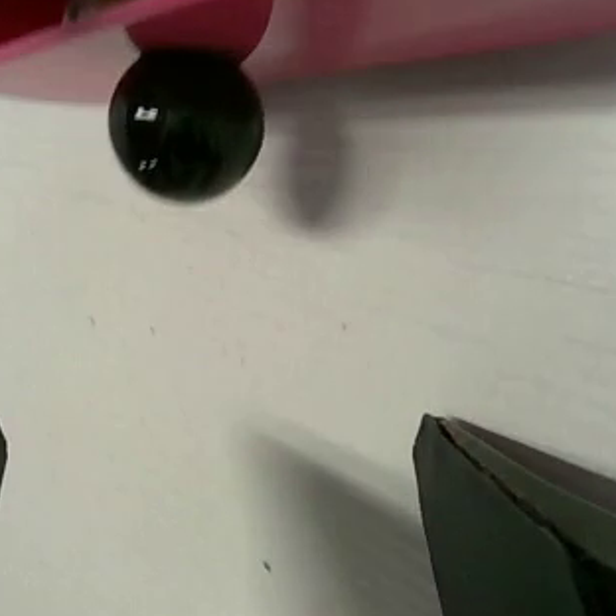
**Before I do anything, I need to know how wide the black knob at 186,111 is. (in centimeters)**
2.9

